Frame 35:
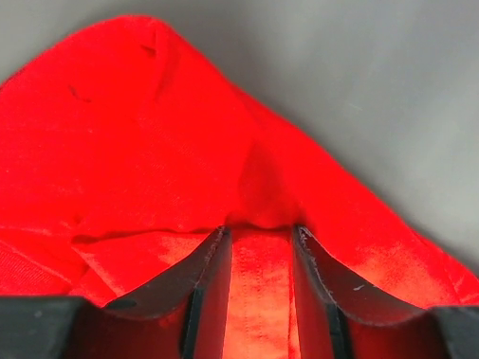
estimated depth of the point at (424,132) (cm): 13.8
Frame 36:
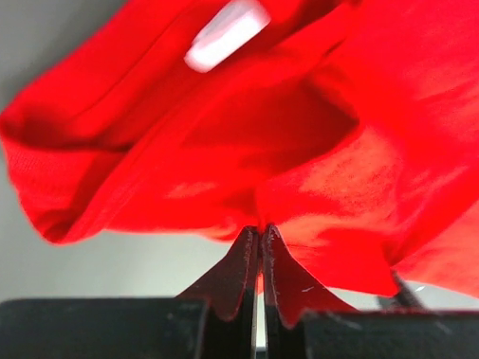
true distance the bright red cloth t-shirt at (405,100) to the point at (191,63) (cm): 9.6
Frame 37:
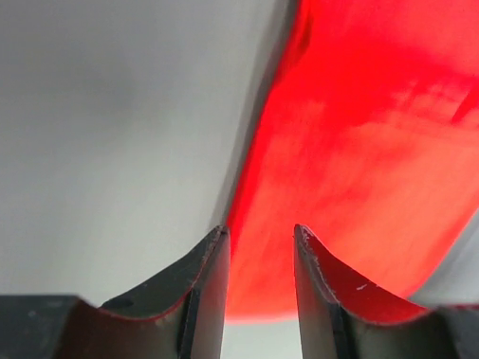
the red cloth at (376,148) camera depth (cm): 23.9
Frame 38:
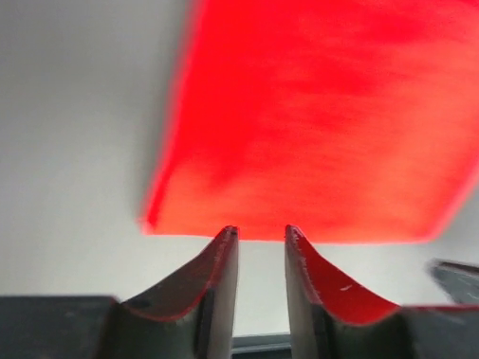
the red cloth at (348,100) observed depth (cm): 21.5
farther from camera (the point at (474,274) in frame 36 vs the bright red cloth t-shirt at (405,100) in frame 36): point at (474,274) in frame 36
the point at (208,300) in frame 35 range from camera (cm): 8.4
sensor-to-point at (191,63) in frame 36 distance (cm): 13.5
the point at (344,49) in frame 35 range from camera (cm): 12.5
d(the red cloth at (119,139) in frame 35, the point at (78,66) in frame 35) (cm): 2.8
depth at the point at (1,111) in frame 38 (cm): 17.2
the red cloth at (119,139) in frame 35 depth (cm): 13.8
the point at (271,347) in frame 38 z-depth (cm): 33.9
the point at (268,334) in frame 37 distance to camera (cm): 31.6
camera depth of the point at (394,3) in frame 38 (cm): 19.3
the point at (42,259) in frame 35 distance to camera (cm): 15.9
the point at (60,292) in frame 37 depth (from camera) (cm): 21.4
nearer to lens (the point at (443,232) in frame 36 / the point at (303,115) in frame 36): point at (303,115) in frame 36
